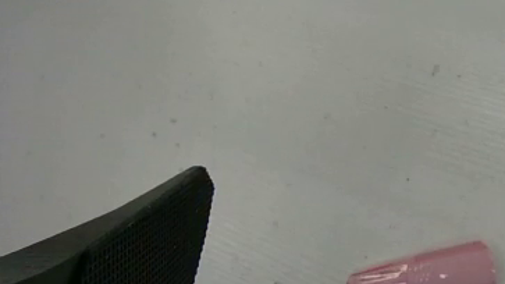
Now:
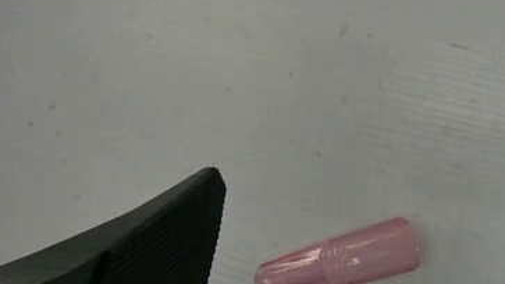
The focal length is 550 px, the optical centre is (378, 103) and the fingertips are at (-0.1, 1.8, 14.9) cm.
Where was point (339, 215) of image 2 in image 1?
[423, 235]
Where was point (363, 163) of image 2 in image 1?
[447, 190]
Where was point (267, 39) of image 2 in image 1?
[366, 74]
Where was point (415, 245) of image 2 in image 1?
[491, 267]
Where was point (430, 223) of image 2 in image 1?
out of view
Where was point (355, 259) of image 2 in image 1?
[438, 275]
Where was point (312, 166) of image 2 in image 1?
[401, 190]
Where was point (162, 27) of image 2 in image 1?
[271, 57]
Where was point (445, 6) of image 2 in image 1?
out of view
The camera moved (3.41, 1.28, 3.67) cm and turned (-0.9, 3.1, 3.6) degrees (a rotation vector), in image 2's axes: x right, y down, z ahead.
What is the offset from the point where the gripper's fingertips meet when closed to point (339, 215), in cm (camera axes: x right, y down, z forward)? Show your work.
In image 1: (423, 235)
Lens distortion: small
Corrected for the turn = (423, 235) rotated by (0.9, -3.1, -3.6) degrees = (401, 223)
Disparity in x = 401 - 339 = 62 px
Pixels from centre = 401 - 378 = 23 px
Depth = (focal length · move right - pixels from centre · move ahead) / disparity = (550 · 3.41 - 23 · 3.67) / 62 = (1875.5 - 84.41) / 62 = 1791.09 / 62 = 28.9 cm
Right of the camera = (x - centre x) · depth / focal length = (339 - 378) · 28.9 / 550 = -2.0 cm
Down from the camera = (y - centre y) · depth / focal length = (215 - 103) · 28.9 / 550 = 5.9 cm
Offset = (right, down, depth) - fingertips = (-2.0, 5.9, 28.9) - (-0.1, 1.8, 14.9) = (-1.9, 4.1, 14.0) cm
Between the fingers? no
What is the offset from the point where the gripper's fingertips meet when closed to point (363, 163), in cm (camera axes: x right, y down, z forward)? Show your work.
In image 1: (447, 190)
Lens distortion: small
Corrected for the turn = (447, 190) rotated by (0.9, -3.1, -3.6) degrees = (422, 177)
Disparity in x = 422 - 363 = 59 px
Pixels from centre = 422 - 378 = 44 px
Depth = (focal length · move right - pixels from centre · move ahead) / disparity = (550 · 3.41 - 44 · 3.67) / 59 = (1875.5 - 161.48) / 59 = 1714.02 / 59 = 29.1 cm
Right of the camera = (x - centre x) · depth / focal length = (363 - 378) · 29.1 / 550 = -0.8 cm
Down from the camera = (y - centre y) · depth / focal length = (163 - 103) · 29.1 / 550 = 3.2 cm
Offset = (right, down, depth) - fingertips = (-0.8, 3.2, 29.1) - (-0.1, 1.8, 14.9) = (-0.7, 1.4, 14.2) cm
Between the fingers? no
